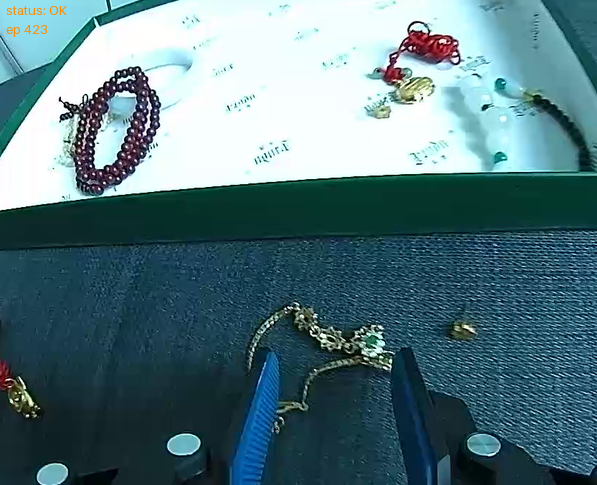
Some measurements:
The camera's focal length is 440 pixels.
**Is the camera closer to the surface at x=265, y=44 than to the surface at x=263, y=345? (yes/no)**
No

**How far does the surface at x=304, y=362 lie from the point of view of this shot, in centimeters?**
The surface at x=304, y=362 sits about 14.6 cm away.

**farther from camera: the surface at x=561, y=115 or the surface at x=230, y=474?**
The surface at x=561, y=115.

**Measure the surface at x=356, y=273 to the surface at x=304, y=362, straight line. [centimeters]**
The distance is about 3.8 cm.

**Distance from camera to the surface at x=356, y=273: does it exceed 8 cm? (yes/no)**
Yes

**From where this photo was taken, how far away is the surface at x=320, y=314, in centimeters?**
The surface at x=320, y=314 sits about 15.5 cm away.

